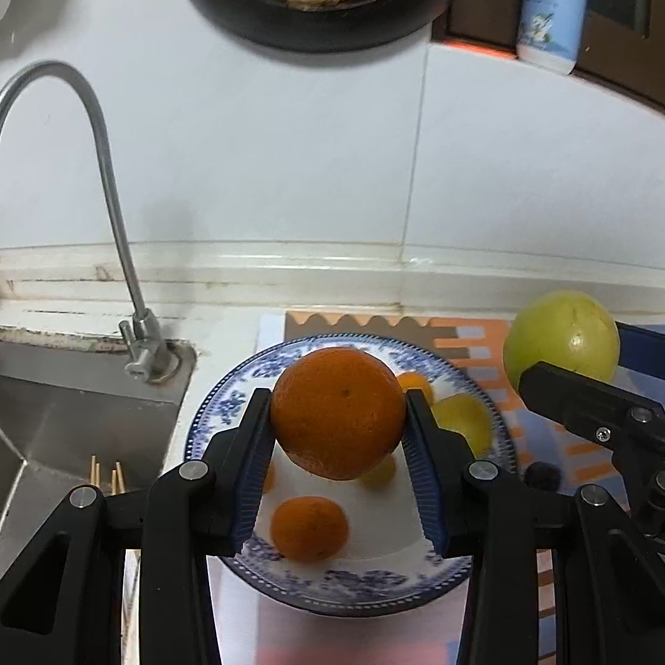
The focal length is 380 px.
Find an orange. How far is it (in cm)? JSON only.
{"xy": [336, 411], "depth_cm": 9.4}
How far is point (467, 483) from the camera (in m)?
0.071
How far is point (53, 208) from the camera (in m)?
0.310
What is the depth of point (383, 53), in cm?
24.7
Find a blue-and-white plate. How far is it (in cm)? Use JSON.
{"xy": [388, 568], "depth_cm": 17.1}
